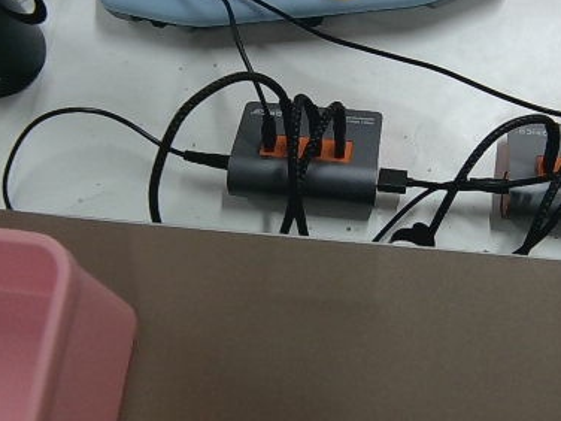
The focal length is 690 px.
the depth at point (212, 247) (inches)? Its depth is about 13.5 inches.
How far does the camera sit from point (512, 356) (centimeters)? About 31.3 centimeters.
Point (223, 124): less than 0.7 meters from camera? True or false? True
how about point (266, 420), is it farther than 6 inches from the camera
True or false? True
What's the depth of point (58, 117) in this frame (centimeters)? Its depth is about 50.2 centimeters.
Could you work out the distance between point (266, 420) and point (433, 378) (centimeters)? I get 7.8 centimeters.
